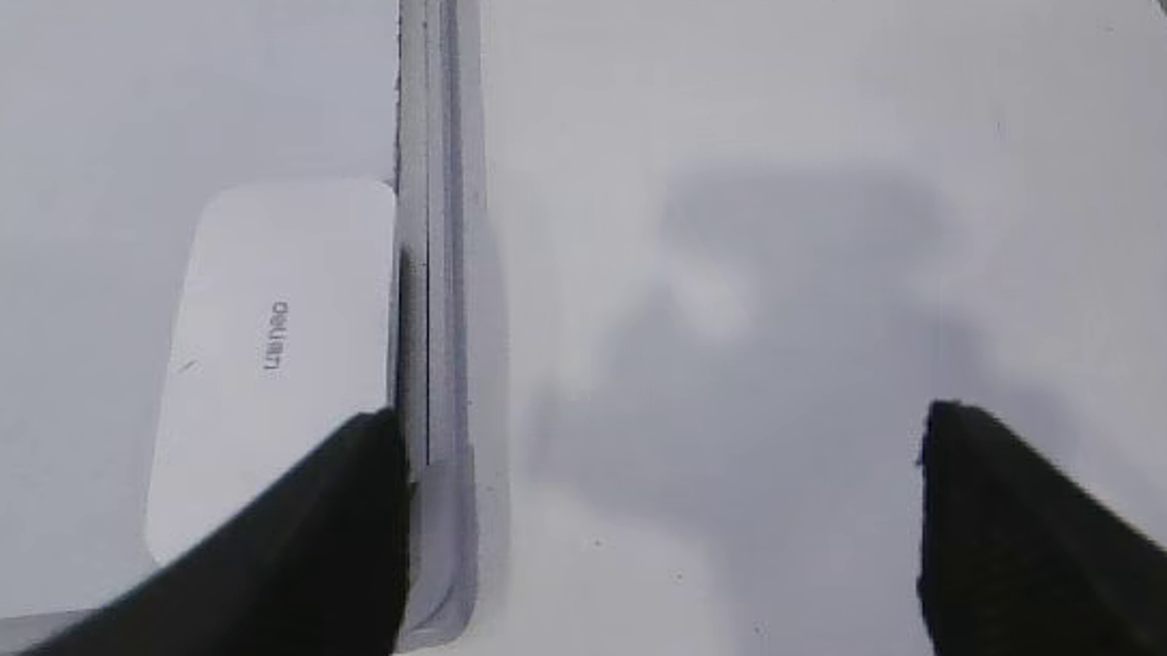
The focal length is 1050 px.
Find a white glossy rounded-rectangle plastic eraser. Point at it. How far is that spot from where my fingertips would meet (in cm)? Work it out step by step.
Where the fingertips would meet: at (662, 475), depth ≈ 12.1 cm
White glossy rounded-rectangle plastic eraser: at (288, 299), depth ≈ 31.0 cm
Forward = object depth - fingertip depth = 31.0 - 12.1 = 18.9 cm
Right of the fingertips ≈ -11.1 cm
Down from the fingertips ≈ -1.3 cm
Straight-line distance = sqrt(forward^2 + right^2 + down^2) = sqrt(18.9^2 + (-11.1)^2 + (-1.3)^2) = 22.0 cm
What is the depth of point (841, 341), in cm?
35.7
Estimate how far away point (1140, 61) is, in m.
0.44
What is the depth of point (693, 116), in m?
0.42
